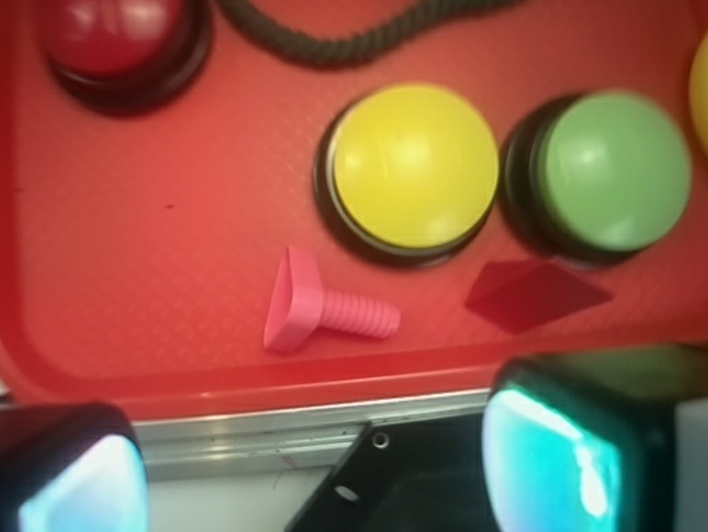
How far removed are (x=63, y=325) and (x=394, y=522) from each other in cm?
17.7

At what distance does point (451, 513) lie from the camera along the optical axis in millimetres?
183

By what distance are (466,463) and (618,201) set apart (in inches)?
5.12

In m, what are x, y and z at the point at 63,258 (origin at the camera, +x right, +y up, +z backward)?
(-0.141, 0.004, -0.210)

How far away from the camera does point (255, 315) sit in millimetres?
218

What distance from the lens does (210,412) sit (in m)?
0.202

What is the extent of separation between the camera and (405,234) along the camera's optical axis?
0.197m

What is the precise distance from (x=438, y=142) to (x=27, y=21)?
0.222 metres

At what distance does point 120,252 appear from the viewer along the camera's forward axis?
21.3 cm

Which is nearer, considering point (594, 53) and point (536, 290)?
point (536, 290)

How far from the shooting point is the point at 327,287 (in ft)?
0.727

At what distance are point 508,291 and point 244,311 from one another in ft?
0.395

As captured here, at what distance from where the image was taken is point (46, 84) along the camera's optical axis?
0.214m

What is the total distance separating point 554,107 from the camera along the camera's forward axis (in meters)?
0.211

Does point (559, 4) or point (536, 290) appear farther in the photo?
point (559, 4)

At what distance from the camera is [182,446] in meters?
0.205

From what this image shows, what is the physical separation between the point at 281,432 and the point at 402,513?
0.063m

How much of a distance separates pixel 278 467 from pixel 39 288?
0.473 feet

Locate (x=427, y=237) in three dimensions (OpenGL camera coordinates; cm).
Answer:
(3.1, 1.2, -19.8)

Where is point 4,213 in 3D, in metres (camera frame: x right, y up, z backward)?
(-0.168, 0.025, -0.203)
